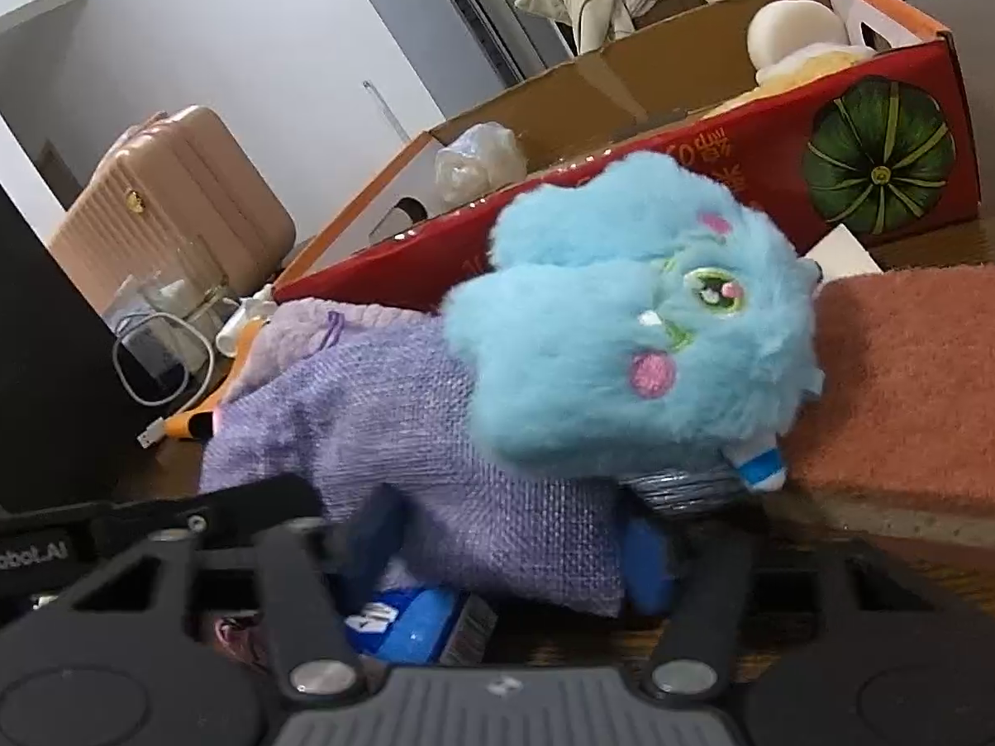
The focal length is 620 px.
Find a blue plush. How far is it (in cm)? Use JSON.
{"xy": [635, 332], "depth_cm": 11.4}
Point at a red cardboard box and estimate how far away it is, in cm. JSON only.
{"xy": [792, 153], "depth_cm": 18.5}
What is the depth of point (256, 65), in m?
2.67
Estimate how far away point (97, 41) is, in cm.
272.0
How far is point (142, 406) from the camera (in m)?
0.53
